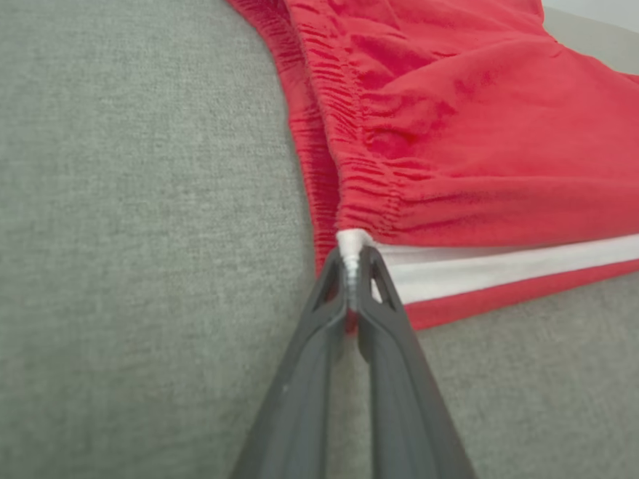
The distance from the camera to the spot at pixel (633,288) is 0.138 m.
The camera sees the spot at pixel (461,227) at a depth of 0.124 m.
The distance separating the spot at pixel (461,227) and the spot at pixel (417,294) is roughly 0.032 m.
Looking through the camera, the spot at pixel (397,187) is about 0.115 m away.
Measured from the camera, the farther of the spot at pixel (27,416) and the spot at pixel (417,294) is the spot at pixel (417,294).
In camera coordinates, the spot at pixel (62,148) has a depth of 0.109 m.
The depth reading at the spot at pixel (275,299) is 0.101 m.
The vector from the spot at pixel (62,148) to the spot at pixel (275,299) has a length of 0.078 m.
